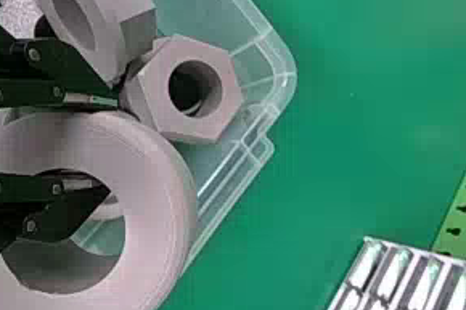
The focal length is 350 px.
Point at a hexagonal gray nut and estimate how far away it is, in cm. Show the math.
Pixel: (187, 57)
Endpoints: (147, 63), (232, 117)
Apparent size = √((232 − 147)² + (117 − 63)²) = 101 px
Physical size ≈ 8.7 cm
Depth = focal length × physical size ÷ apparent size = 350 × 8.7 ÷ 101 = 30.1 cm
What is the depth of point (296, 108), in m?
0.489
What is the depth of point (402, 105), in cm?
60.0
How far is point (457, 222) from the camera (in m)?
0.622
